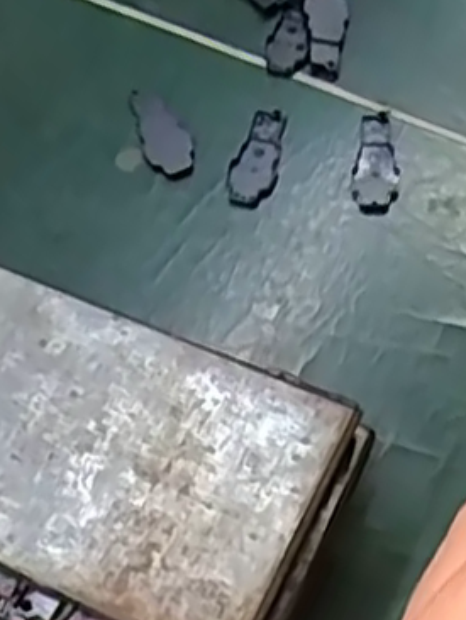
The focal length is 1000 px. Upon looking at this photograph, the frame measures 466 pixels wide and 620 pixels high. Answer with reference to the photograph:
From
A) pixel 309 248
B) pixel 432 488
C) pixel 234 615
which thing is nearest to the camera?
pixel 234 615

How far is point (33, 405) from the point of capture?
0.264 metres

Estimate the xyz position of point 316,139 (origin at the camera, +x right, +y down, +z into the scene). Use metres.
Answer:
(0.029, -0.059, 0.350)

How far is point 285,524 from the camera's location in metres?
0.239

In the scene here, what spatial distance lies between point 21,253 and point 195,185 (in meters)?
0.062

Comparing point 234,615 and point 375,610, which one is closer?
point 234,615

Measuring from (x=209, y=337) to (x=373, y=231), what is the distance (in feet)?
0.215

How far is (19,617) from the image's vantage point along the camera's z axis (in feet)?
0.809

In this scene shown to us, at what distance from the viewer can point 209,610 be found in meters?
0.231

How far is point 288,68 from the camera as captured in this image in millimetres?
370

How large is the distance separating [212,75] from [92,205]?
0.228ft

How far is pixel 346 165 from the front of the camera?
343 mm

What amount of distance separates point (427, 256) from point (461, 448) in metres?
0.066

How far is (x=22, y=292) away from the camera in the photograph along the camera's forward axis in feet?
0.917

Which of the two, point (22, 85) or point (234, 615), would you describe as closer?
point (234, 615)

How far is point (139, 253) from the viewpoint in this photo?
1.103 feet

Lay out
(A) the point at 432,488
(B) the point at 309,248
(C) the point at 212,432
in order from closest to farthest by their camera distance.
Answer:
(C) the point at 212,432
(A) the point at 432,488
(B) the point at 309,248

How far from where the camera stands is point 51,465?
0.254m

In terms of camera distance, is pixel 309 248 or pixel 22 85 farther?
pixel 22 85

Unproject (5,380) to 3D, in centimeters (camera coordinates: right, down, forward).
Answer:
(-5.9, 1.8, 26.8)

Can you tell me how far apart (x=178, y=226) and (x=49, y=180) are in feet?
0.167

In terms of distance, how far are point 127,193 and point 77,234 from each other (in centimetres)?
2.3

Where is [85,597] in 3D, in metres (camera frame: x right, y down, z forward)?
(-0.034, 0.067, 0.237)
